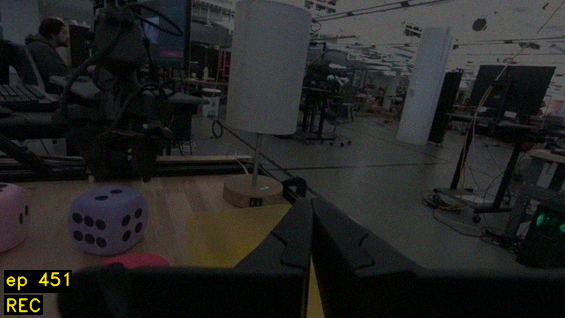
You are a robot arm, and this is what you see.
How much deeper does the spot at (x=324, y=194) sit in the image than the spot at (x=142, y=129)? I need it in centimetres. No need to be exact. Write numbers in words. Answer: two hundred fifty-one centimetres
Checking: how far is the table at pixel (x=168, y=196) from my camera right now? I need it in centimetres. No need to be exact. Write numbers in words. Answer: sixty-three centimetres
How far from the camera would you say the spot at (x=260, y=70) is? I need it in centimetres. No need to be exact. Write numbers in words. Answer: fifty-four centimetres
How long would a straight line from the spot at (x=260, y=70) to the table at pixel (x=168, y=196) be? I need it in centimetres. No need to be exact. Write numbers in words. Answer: thirty-four centimetres
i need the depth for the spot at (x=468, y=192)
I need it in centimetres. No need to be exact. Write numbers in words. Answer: three hundred thirty-eight centimetres
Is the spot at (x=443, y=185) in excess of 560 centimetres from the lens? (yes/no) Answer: no
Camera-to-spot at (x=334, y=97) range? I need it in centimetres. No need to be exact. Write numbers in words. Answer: five hundred eight centimetres
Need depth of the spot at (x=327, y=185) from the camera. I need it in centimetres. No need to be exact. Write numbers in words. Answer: three hundred twenty-five centimetres
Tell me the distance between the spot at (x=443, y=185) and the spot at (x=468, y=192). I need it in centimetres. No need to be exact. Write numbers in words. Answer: forty-two centimetres
